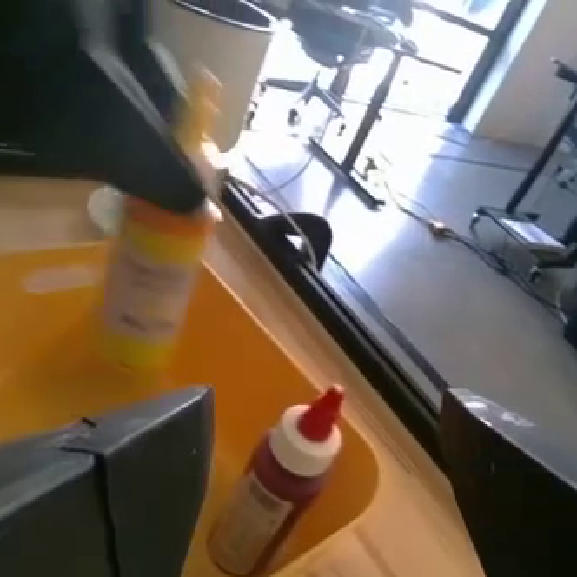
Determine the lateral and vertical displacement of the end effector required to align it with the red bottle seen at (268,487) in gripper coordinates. left by 1.6 cm; down by 9.6 cm
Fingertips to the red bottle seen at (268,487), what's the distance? about 14.0 cm
